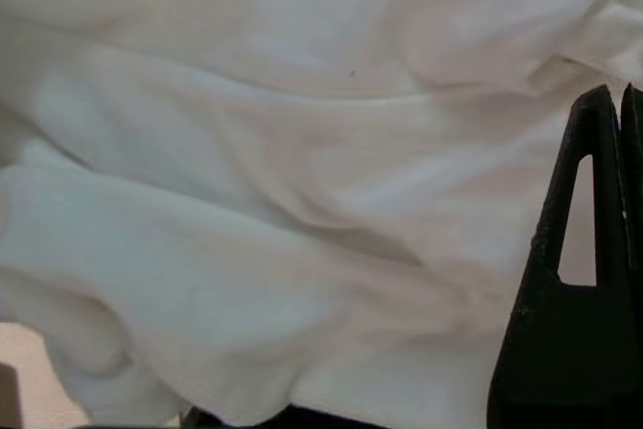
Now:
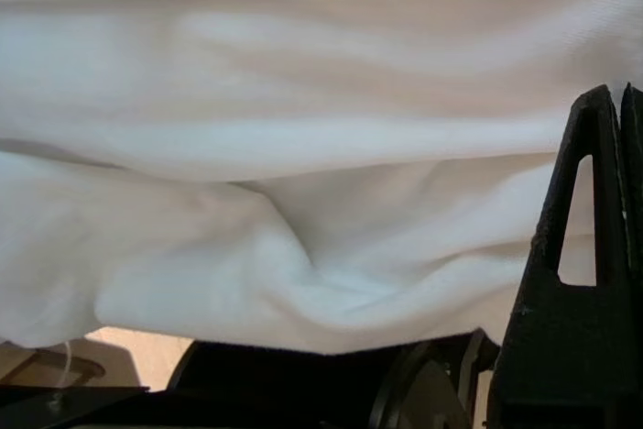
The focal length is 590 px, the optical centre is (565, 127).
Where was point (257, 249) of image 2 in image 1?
hidden
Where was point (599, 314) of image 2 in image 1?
on the gripper
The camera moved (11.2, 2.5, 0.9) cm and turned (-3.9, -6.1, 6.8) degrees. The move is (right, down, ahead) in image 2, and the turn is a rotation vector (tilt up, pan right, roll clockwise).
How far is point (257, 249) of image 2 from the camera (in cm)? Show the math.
In image 1: hidden, so can't triangulate
Depth by eye ≈ 16.7 cm
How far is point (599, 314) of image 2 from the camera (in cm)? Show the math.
In image 1: it moves with the camera, so can't triangulate
Depth by eye ≈ 8.0 cm
